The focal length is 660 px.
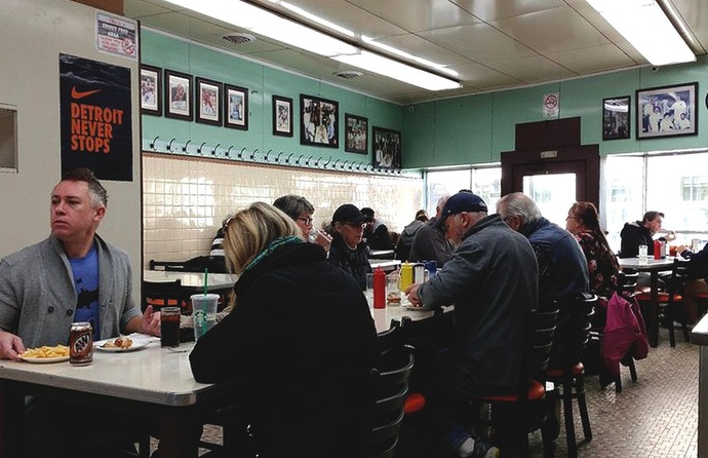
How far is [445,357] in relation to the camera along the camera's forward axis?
11.4 feet

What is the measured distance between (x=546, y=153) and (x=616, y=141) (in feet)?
3.34

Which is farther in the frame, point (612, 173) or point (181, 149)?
point (612, 173)

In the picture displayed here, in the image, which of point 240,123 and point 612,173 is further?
point 612,173

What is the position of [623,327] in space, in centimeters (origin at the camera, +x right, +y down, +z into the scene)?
(195, 71, 473)

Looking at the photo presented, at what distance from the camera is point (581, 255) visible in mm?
4295

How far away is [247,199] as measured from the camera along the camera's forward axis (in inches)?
327

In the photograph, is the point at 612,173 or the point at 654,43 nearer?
the point at 654,43

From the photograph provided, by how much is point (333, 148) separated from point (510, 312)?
6.82 metres

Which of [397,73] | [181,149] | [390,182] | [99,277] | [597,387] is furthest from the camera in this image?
[390,182]

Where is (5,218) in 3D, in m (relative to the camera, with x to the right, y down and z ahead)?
(-1.68, -0.05, 3.19)

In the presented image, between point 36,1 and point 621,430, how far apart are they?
4291 millimetres

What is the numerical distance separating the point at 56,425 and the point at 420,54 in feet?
22.3

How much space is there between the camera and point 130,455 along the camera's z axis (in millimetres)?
2891

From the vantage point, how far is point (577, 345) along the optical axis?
3846mm

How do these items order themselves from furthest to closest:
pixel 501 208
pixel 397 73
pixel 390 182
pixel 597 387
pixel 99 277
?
pixel 390 182 > pixel 397 73 > pixel 597 387 > pixel 501 208 > pixel 99 277

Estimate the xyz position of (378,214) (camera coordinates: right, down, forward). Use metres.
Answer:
(0.39, -0.24, 10.57)

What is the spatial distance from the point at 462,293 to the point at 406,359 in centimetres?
94

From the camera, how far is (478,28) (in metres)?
7.14

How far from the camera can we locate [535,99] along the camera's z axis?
10008 mm

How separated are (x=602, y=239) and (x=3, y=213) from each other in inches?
165

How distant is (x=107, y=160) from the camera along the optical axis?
3.64 metres

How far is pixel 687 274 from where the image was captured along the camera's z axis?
24.1 ft
